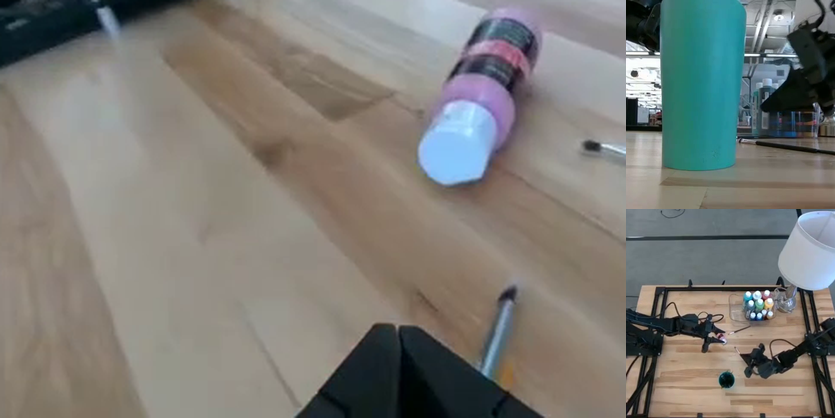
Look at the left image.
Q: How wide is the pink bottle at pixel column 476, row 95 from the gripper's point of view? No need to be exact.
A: About 31 millimeters
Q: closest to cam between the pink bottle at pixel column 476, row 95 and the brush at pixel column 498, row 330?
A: The brush
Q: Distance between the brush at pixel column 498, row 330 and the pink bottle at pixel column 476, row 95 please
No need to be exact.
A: About 97 millimeters
